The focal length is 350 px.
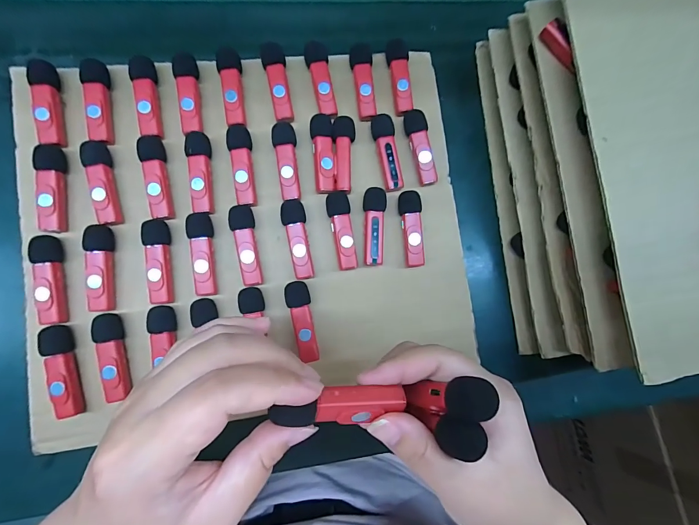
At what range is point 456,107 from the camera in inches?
12.86

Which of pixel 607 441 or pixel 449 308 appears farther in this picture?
pixel 607 441

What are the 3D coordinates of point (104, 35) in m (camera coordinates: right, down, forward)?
(-0.207, -0.191, 0.294)

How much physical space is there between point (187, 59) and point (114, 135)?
0.09 m

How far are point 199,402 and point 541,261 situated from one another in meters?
0.28

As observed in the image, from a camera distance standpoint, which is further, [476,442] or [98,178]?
[98,178]

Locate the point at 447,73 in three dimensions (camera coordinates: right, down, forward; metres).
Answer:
(0.091, -0.176, 0.324)

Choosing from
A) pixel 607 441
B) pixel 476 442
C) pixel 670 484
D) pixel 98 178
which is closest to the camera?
pixel 476 442

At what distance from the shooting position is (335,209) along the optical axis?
29.2 cm

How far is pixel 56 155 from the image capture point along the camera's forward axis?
0.27m

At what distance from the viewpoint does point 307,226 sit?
0.30 metres

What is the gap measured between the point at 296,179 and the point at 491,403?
8.49 inches

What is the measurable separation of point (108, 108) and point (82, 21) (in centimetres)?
8.0

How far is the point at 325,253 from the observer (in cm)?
29.9

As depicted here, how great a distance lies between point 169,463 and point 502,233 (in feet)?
0.99

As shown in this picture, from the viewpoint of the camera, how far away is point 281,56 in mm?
296

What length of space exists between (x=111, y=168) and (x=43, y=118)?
5.6 centimetres

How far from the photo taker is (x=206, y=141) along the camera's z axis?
285 mm

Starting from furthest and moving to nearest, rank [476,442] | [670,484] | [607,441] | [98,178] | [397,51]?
[607,441] > [670,484] > [397,51] > [98,178] > [476,442]

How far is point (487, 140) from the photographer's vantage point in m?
0.33

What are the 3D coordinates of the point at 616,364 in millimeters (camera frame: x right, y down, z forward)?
(201, 77, 263)

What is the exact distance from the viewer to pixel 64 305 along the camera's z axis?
264 millimetres

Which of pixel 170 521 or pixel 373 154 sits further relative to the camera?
pixel 373 154
